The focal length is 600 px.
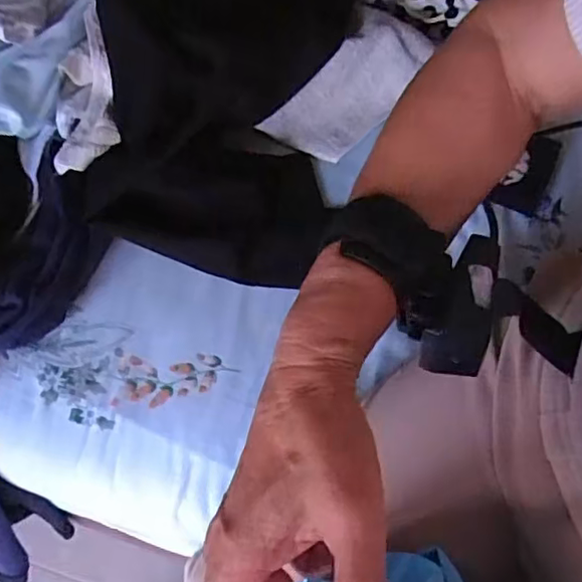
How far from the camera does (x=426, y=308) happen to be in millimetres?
283

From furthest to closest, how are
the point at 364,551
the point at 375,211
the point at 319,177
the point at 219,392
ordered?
the point at 319,177
the point at 219,392
the point at 375,211
the point at 364,551

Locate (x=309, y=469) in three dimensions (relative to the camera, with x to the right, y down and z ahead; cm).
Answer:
(0.7, 6.8, 22.7)

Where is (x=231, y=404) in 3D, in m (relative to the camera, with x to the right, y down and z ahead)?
(-0.049, 0.097, 0.512)

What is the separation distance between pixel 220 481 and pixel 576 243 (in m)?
0.391

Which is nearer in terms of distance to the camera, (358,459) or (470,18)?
(358,459)

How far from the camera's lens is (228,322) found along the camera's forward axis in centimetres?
53.5

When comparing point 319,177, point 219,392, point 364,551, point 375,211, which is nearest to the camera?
point 364,551

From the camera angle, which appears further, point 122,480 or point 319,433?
point 122,480

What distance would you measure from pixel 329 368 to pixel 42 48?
0.417 meters

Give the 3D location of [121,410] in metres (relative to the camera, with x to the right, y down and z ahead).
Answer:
(-0.143, 0.102, 0.519)

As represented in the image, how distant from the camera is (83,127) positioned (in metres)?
0.531

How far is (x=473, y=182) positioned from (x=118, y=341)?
356 mm

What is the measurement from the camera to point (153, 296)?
54.4 cm

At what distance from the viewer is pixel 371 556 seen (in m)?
0.212

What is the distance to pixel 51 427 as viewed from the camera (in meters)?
0.526

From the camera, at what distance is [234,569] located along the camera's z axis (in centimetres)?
22.6

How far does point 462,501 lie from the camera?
407mm

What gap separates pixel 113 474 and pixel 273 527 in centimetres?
34.4

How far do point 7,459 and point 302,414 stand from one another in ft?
1.321

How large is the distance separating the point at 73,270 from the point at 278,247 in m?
0.180

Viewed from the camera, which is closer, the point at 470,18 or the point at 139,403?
the point at 470,18

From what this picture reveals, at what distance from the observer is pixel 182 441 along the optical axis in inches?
20.03
